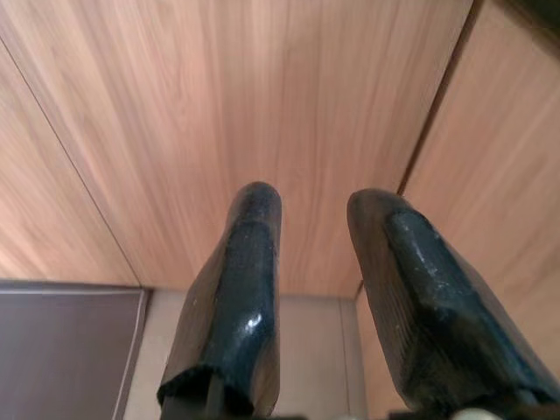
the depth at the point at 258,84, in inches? About 16.8 inches.
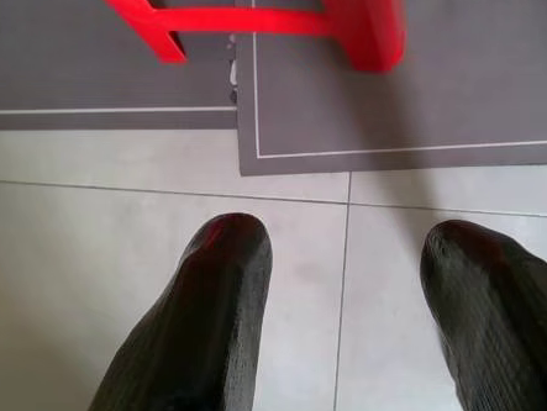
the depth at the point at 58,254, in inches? About 33.8 inches.
